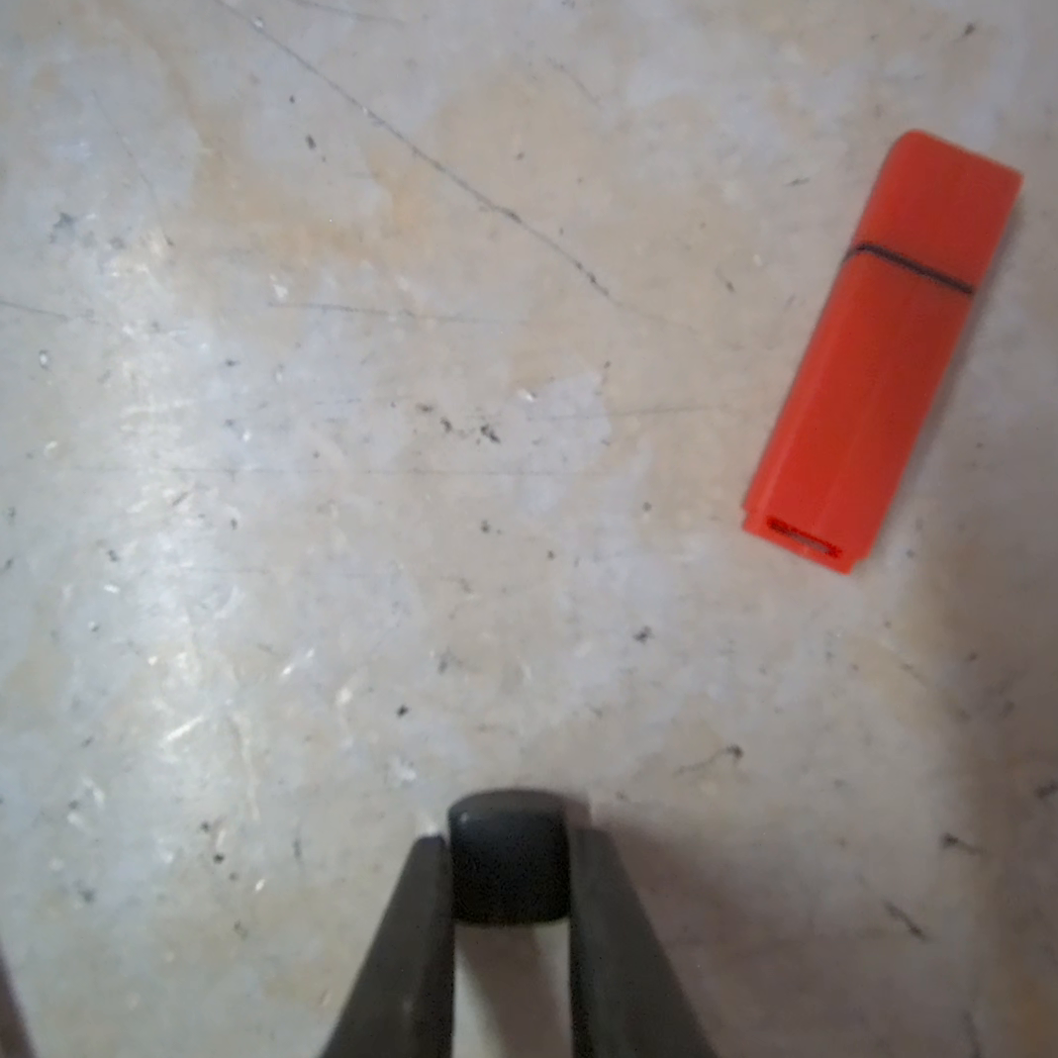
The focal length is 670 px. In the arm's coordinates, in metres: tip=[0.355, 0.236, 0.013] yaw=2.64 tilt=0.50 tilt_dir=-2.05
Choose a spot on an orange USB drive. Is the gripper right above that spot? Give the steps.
Orange USB drive: pixel (944, 193)
Going straight down, the gripper lands at: (509, 891)
Error right in the picture ≈ 0.060 m
Error up in the picture ≈ 0.091 m
Picture right, in the arm's axes = (cos(yaw), sin(yaw)) = (cos(2.64), sin(2.64)) = (-0.877, 0.481)
Picture up, in the arm's axes = (-sin(yaw), cos(yaw)) = (-0.481, -0.877)
Move = error right × picture right + error up × picture up = 0.060 × (-0.877, 0.481) + 0.091 × (-0.481, -0.877) = (-0.096, -0.051) m
New position = tip + move = (0.355, 0.236) + (-0.096, -0.051) = (0.259, 0.185) m
Distance to move = √((-0.096)² + (-0.051)²) = 0.109 m
Lined up (within 0.02 m)? 0.109 ≥ 0.02, so no
